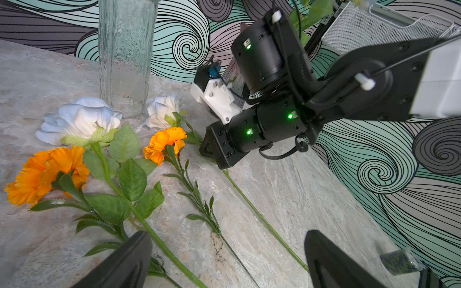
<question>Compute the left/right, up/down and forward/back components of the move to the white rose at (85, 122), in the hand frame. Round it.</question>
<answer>19 cm to the left, 2 cm up, 14 cm forward</answer>
